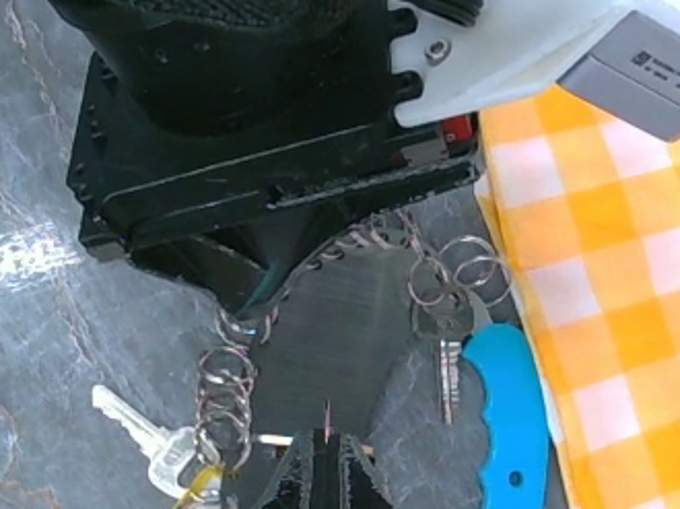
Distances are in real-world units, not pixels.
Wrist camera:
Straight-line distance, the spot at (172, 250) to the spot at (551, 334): 6.1 inches.
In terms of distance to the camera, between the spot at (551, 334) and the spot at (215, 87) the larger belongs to the spot at (551, 334).
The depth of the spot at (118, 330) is 11.6 inches.
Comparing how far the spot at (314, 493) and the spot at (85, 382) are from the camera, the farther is the spot at (85, 382).
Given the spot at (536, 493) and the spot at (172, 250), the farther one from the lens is the spot at (536, 493).
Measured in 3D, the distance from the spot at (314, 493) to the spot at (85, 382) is 7.9 inches.
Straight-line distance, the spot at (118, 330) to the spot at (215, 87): 5.9 inches.
